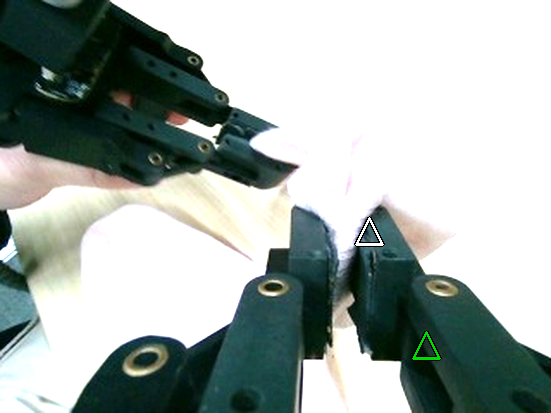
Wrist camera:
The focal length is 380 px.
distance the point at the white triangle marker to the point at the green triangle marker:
1.2 in
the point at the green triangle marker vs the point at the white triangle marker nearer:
The point at the green triangle marker
